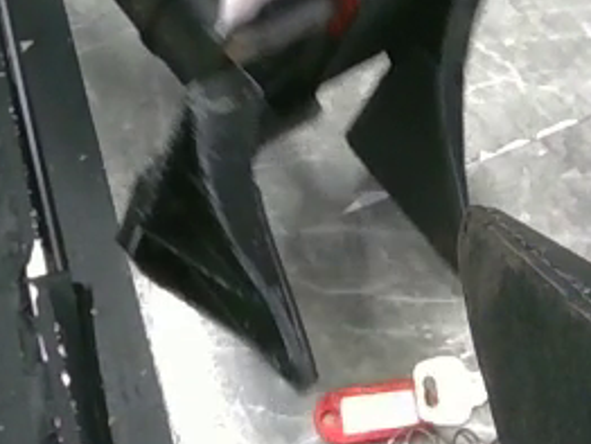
point [510, 122] z-depth = 0.406 m
point-to-point distance point [371, 222]–point [206, 145] = 0.152 m
point [567, 296] depth value = 0.107 m
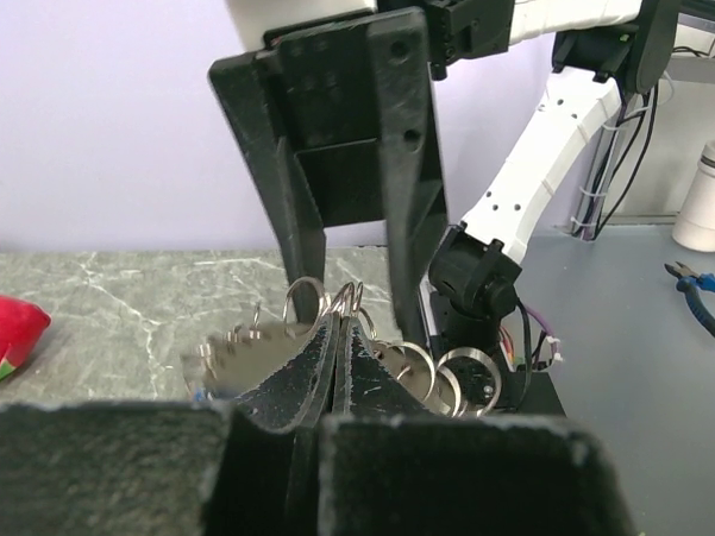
point [563, 263] z-depth = 0.713 m
point-to-point distance point [57, 336]–point [648, 254] = 0.863 m
point [452, 247] depth value = 0.481 m
